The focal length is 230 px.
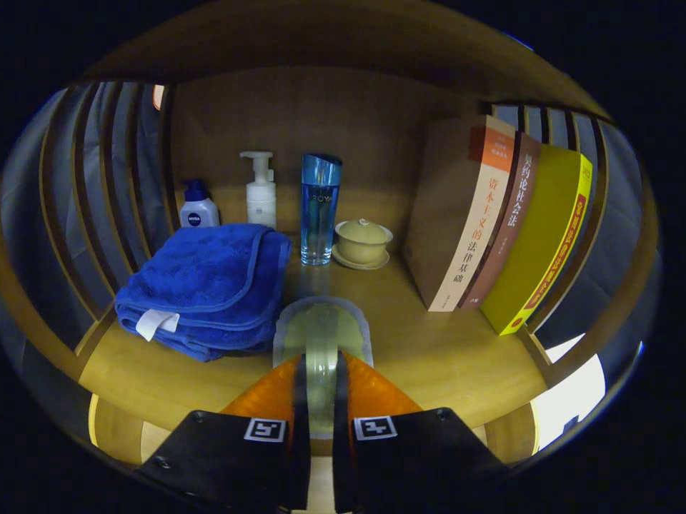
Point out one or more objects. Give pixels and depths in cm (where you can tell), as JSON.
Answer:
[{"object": "small white-and-blue bottle", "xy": [199, 208], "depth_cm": 32.0}, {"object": "tall blue glass bottle", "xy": [319, 208]}, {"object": "lidded tea bowl", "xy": [361, 240], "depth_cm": 33.5}, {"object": "white pump bottle", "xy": [260, 190], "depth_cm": 32.6}, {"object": "wooden countertop", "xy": [448, 357], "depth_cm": 22.5}, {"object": "folded blue towel", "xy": [206, 285], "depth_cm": 19.3}]

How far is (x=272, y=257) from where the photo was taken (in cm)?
24.2

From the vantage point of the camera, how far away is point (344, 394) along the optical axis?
0.09 metres

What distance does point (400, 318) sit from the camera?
28.3cm

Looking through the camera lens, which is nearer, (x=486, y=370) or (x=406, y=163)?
(x=486, y=370)

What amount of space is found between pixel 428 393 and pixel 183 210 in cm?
44.6

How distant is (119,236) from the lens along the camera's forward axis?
0.20 meters

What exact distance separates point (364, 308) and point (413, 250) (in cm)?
15.6

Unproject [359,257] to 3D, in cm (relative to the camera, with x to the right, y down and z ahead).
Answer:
(2.6, 0.0, 35.3)

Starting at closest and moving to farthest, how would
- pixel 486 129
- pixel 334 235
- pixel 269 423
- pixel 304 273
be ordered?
1. pixel 269 423
2. pixel 486 129
3. pixel 304 273
4. pixel 334 235

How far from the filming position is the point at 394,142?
0.34m

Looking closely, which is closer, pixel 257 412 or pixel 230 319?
pixel 257 412

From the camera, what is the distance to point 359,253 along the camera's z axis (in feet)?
1.14

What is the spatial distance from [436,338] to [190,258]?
304 mm

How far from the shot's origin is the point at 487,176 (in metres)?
0.20

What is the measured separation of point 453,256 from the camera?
0.834 feet

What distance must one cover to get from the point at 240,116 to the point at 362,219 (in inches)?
11.18

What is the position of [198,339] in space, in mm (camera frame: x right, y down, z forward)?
(-127, 84, 166)
